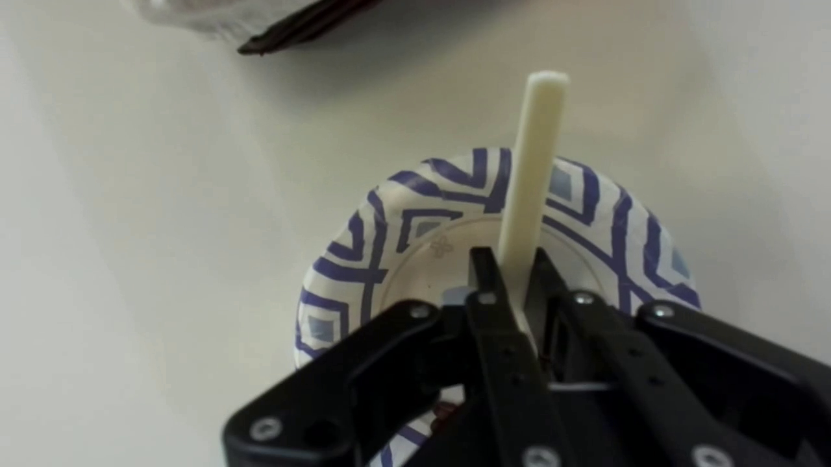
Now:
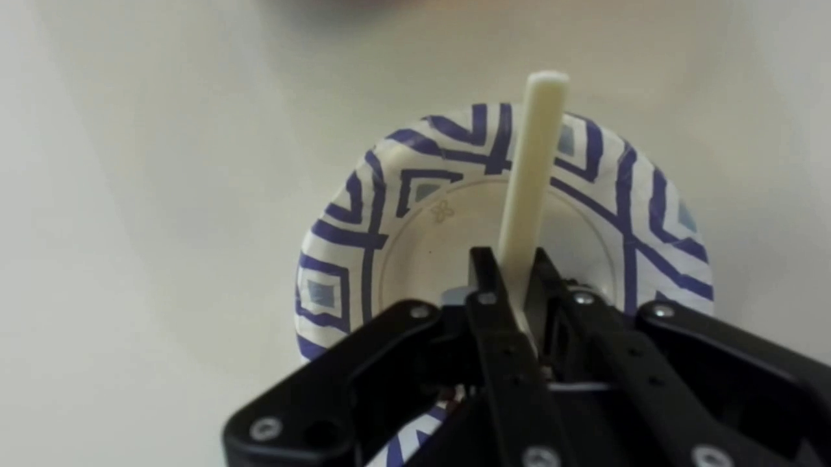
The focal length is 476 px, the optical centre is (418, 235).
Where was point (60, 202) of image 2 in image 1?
[47, 279]
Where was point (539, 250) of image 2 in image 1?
on the gripper
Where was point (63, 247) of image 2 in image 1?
[51, 323]
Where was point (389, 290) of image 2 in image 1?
hidden
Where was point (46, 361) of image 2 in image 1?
[34, 435]
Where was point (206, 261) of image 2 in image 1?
[191, 333]
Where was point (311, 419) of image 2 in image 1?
on the gripper
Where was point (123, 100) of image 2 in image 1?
[107, 181]
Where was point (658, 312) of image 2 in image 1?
on the gripper
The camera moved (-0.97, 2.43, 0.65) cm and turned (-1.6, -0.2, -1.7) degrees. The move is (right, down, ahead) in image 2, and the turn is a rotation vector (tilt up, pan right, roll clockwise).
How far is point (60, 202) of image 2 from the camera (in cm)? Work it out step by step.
In image 1: (47, 279)
Lens distortion: small
Corrected for the turn = (47, 279) rotated by (1.6, 0.2, 1.7) degrees = (49, 255)
Shift in y = 255 - 202 = 53 px
Pixels from centre = 255 - 235 = 20 px
Depth = (focal length * move down - pixels from centre * move ahead) / shift = (476 * 2.43 - 20 * 0.65) / 53 = (1156.68 - 13) / 53 = 1143.68 / 53 = 21.6 cm
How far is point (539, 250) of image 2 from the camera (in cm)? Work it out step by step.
In image 1: it moves with the camera, so can't triangulate
Depth: about 16.2 cm
